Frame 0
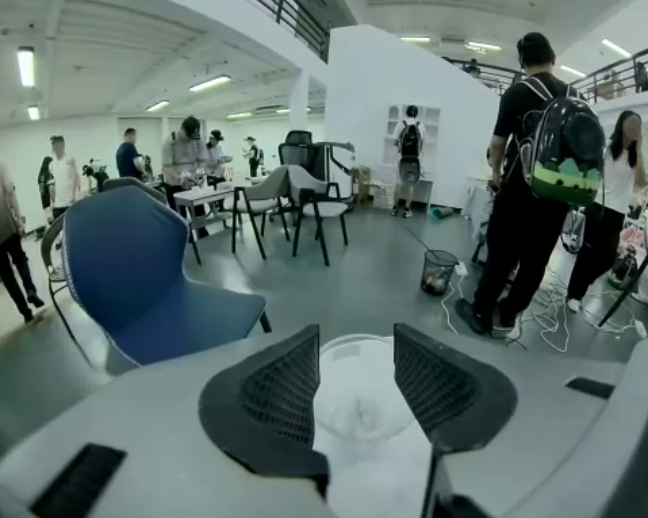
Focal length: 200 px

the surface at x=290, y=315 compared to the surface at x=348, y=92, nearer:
surface at x=290, y=315
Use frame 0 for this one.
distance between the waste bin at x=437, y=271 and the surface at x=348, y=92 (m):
4.25
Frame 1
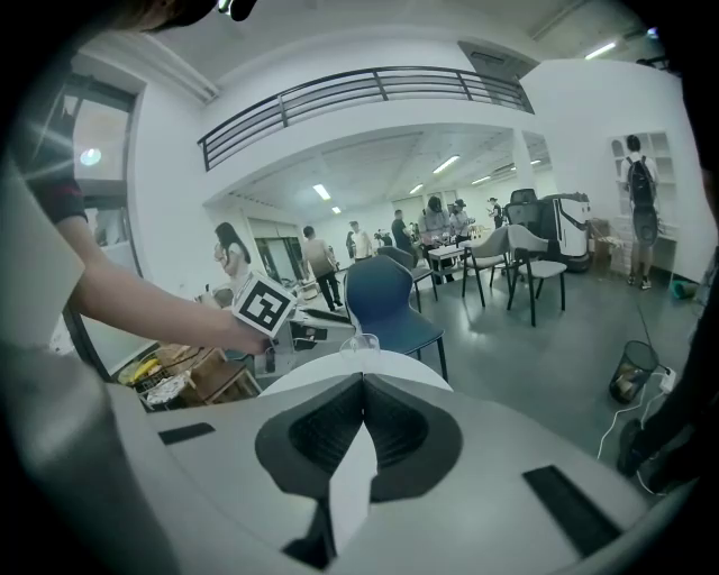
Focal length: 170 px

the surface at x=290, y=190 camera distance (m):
3.74
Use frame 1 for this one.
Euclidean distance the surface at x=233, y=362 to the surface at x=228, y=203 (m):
3.33
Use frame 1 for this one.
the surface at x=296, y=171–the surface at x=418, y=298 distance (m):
3.38
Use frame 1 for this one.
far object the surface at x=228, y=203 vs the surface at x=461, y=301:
surface at x=228, y=203
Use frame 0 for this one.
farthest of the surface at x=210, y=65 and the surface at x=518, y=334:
surface at x=210, y=65
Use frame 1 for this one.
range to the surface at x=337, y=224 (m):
6.09
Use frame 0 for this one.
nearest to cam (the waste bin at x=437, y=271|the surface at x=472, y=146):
waste bin at x=437, y=271
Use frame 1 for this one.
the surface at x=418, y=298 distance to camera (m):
2.14
